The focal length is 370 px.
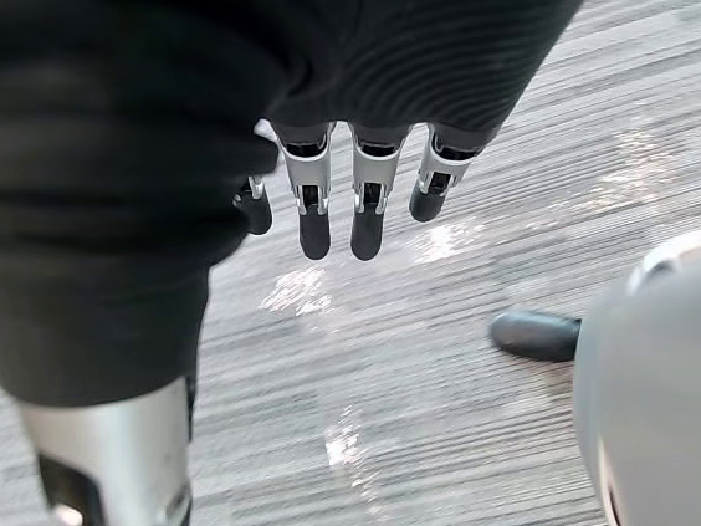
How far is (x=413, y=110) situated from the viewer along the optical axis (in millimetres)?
75

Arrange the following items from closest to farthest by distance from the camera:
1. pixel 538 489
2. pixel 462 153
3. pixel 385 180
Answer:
1. pixel 462 153
2. pixel 385 180
3. pixel 538 489

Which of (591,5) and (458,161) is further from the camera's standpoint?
(591,5)

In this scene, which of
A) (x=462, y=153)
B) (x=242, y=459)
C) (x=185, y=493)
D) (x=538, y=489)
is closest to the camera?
(x=185, y=493)

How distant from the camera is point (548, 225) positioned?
0.555 m

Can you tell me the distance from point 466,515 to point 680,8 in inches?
32.92

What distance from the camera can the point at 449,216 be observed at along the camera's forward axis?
58.4 centimetres

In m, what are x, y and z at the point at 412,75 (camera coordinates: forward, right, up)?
(0.065, 0.010, 0.032)

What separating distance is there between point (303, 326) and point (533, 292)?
335mm

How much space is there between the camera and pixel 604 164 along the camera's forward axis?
56.5 centimetres

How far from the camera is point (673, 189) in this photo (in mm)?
539

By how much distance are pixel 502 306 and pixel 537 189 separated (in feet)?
0.613

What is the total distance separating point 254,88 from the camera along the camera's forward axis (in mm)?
51

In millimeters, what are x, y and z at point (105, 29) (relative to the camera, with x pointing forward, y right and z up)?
(39, -25, 24)

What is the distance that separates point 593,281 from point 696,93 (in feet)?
1.101

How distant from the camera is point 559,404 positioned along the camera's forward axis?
19.19 inches

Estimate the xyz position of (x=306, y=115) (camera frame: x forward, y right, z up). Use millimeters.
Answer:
(76, -9, 30)

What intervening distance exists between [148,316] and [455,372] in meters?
0.518

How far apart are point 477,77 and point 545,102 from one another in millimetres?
653

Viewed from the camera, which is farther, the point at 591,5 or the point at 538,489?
the point at 591,5

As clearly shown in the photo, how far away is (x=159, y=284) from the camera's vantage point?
0.052 meters

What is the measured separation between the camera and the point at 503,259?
0.551 metres
